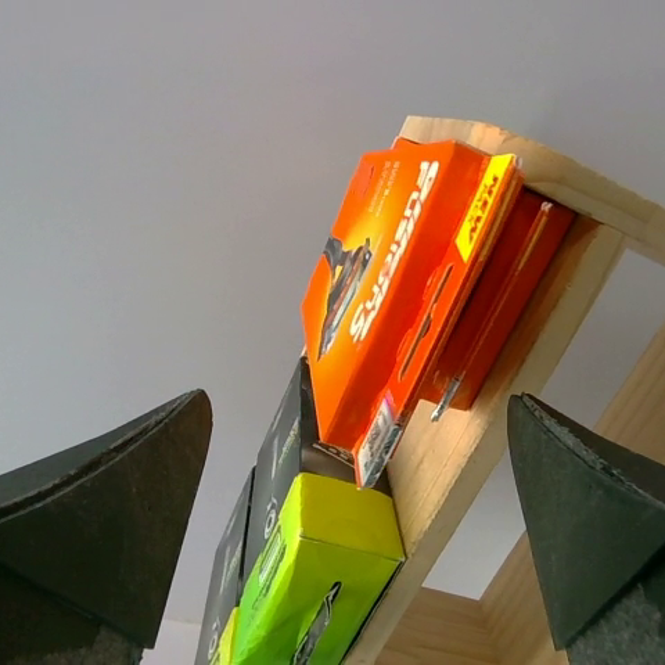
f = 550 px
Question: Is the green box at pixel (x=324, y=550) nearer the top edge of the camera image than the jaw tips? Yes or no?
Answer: No.

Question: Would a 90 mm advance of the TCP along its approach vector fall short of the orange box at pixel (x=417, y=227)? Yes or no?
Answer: no

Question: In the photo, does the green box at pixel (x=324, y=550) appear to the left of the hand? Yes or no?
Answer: yes

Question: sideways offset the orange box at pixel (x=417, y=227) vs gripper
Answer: About 1.5 cm right, I think.

